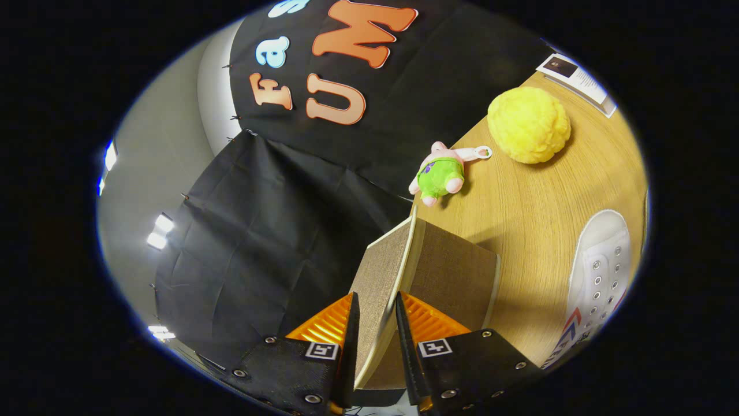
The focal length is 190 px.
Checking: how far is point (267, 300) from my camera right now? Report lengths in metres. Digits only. 0.742
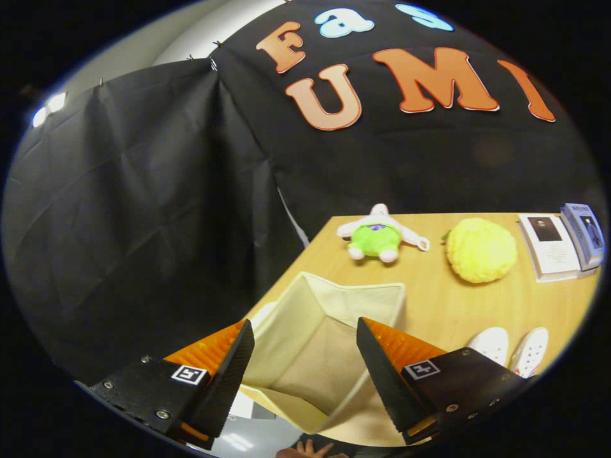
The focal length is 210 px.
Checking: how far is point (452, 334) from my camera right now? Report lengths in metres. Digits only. 0.266
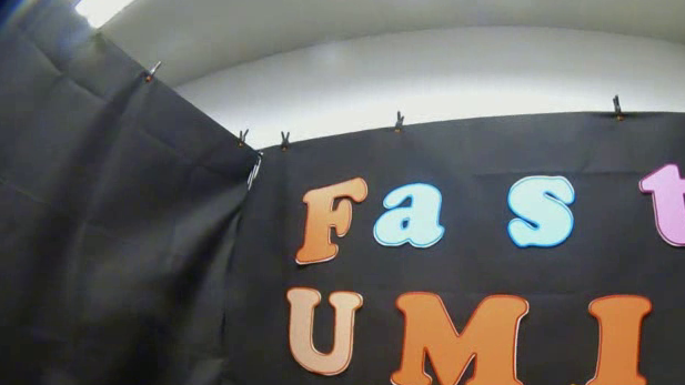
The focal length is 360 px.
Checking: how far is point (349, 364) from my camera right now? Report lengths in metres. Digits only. 0.946
